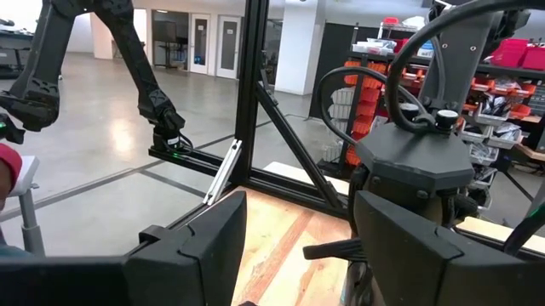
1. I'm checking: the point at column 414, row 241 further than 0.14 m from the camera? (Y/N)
N
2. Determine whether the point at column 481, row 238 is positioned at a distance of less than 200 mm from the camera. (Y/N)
N
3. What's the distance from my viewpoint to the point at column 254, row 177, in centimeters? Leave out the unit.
62.3
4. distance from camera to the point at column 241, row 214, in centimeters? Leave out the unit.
9.2
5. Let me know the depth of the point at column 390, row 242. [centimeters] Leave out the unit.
7.9
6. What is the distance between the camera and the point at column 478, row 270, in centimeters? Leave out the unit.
5.1
